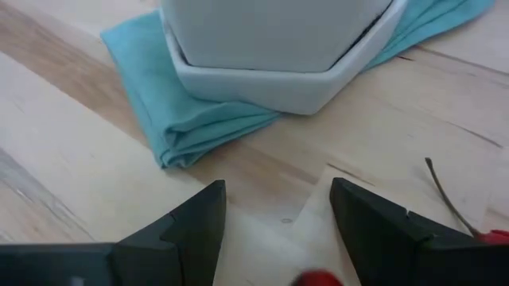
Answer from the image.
Turning the image 90 degrees clockwise, in which half would the thin stem at (446, 199) land, top or bottom? -> bottom
If you ran np.fliplr on the photo, which side would the thin stem at (446, 199) appear on, left or right? -> left
